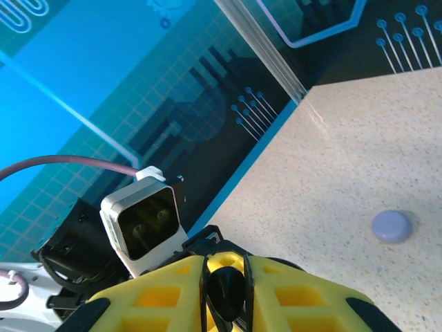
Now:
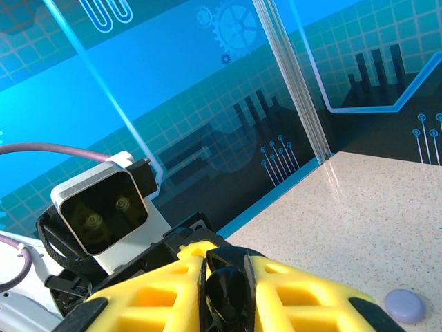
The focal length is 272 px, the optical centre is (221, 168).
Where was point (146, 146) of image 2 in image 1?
[112, 139]
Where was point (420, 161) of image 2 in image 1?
[393, 72]
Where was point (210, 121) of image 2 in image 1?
[170, 94]
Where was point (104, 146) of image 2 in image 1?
[69, 150]
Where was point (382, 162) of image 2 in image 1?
[356, 84]
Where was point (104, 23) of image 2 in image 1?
[20, 23]
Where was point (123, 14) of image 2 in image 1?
[37, 6]
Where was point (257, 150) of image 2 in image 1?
[228, 110]
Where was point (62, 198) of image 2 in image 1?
moved
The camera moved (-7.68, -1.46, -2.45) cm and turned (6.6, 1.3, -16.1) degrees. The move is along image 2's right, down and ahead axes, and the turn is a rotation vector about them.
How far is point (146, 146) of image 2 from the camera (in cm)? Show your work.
In image 1: (112, 139)
Lens distortion: small
Without the rotation = (112, 139) rotated by (-6.6, -1.3, 16.1) degrees = (114, 140)
Parallax in x = 114 - 146 = -32 px
Pixels from centre = 114 - 221 = -107 px
Depth = (focal length · move right - pixels from centre · move ahead) / parallax = (272 · (-7.68) - (-107) · (-2.45)) / (-32) = (-2088.96 - 262.15) / (-32) = -2351.11 / (-32) = 73.5 cm
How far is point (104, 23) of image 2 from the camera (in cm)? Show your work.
In image 1: (20, 23)
Lens distortion: small
Without the rotation = (20, 23) rotated by (-6.6, -1.3, 16.1) degrees = (65, 12)
Parallax in x = 65 - 104 = -39 px
Pixels from centre = 65 - 221 = -156 px
Depth = (focal length · move right - pixels from centre · move ahead) / parallax = (272 · (-7.68) - (-156) · (-2.45)) / (-39) = (-2088.96 - 382.2) / (-39) = -2471.16 / (-39) = 63.4 cm
